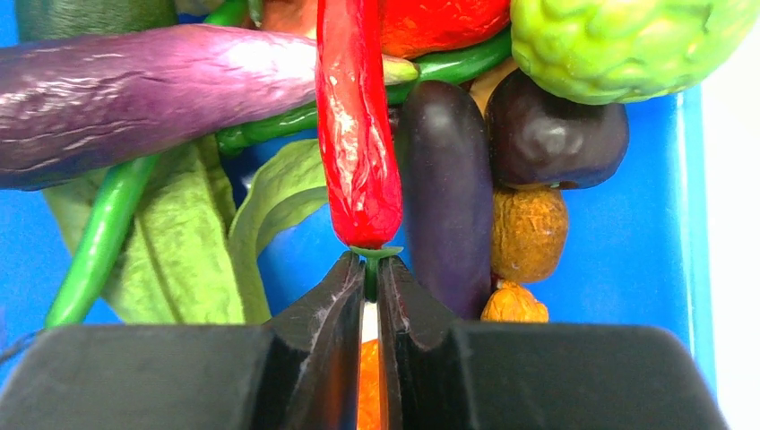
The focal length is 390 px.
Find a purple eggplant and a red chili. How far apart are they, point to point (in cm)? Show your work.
Purple eggplant: at (153, 75), depth: about 12.3 cm
Red chili: at (357, 125), depth: about 12.2 cm
Offset in the image plane: about 6.7 cm
Depth offset = 12.3 - 12.2 = 0.1 cm
Total distance = sqrt(offset in the image plane^2 + depth offset^2) = sqrt(6.7^2 + 0.1^2) = 6.7 cm
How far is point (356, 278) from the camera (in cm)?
11.6
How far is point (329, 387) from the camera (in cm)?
6.2
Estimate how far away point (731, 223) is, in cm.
22.9
